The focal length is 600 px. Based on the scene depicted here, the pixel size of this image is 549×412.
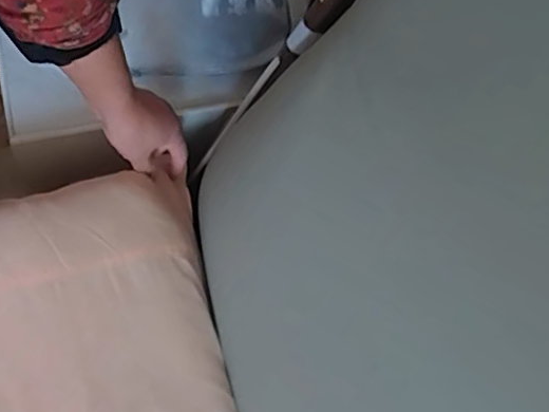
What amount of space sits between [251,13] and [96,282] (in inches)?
14.61

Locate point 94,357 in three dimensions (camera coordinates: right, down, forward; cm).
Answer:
(-16.2, 13.8, 52.2)

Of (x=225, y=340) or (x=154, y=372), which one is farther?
(x=225, y=340)

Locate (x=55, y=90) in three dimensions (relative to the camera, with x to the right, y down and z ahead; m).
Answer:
(-0.264, -0.141, 0.684)

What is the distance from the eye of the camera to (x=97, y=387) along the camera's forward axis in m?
0.517

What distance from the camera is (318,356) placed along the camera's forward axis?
1.918 feet

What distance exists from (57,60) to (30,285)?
210mm

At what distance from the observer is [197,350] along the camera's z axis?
555 millimetres

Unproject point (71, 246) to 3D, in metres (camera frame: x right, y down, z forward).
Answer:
(-0.190, 0.039, 0.538)

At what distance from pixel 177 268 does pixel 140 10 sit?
31.3 cm

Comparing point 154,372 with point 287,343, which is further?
point 287,343

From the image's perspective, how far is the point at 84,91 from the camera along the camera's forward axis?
50.0 centimetres

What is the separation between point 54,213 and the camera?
54.8 centimetres

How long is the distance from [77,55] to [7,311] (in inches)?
9.59

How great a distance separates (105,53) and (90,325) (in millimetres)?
245

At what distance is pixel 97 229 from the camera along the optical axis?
1.807 feet

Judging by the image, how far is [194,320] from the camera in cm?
56.3

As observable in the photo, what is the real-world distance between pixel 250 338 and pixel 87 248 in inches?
7.02

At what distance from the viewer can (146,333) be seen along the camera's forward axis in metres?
0.539

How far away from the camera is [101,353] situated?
0.525 m
